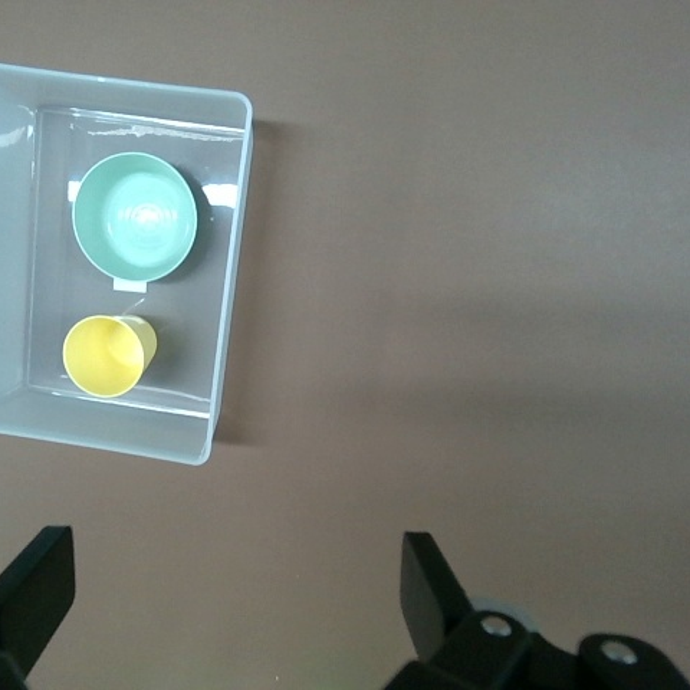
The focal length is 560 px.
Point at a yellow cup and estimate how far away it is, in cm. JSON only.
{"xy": [108, 351], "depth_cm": 55.6}
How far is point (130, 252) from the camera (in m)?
0.578
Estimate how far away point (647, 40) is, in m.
0.507
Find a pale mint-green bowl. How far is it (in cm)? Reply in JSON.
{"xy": [134, 209], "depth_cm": 56.9}
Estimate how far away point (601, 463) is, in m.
0.580
